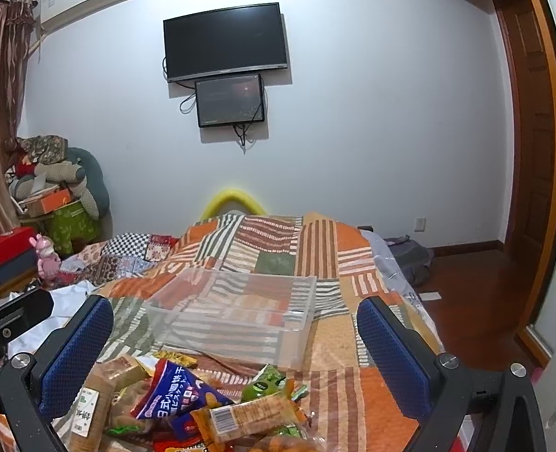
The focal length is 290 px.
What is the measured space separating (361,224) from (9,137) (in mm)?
2635

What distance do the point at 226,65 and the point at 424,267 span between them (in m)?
1.616

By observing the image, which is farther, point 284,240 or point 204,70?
point 204,70

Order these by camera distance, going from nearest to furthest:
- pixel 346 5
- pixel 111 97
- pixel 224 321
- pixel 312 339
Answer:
pixel 224 321, pixel 312 339, pixel 346 5, pixel 111 97

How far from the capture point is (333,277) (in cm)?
76.4

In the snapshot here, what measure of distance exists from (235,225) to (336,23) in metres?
1.429

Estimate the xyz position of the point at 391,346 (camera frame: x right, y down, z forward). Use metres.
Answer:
(0.040, 0.041, 0.088)

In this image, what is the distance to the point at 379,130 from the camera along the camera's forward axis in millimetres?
1649

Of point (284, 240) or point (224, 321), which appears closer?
point (224, 321)

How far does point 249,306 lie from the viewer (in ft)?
1.784

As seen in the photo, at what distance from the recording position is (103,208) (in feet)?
5.428

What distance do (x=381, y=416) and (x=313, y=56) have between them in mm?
1734

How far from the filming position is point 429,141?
1663 mm

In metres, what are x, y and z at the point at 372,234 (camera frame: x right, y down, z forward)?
(0.316, 0.030, 0.928)

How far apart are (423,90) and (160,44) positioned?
170.2cm

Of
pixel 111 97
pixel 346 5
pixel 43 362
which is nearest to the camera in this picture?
pixel 43 362

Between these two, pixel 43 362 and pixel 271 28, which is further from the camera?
pixel 271 28

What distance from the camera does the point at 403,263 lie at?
158.1cm

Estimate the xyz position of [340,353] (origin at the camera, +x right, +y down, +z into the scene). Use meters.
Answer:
(0.097, 0.186, 0.391)

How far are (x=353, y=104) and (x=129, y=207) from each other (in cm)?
160.3

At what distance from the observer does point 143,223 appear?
1.832m

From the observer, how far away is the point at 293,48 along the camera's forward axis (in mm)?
1490

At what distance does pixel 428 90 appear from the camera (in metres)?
1.556
